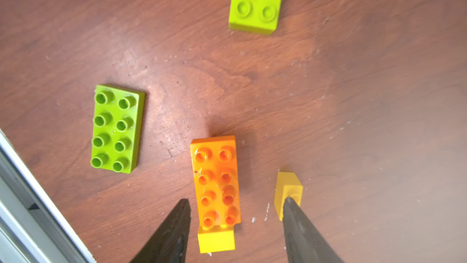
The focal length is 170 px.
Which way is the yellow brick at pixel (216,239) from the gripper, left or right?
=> Left
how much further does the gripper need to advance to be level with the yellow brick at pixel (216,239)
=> 25 millimeters
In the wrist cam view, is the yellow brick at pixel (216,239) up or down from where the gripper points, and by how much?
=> 73 millimeters down
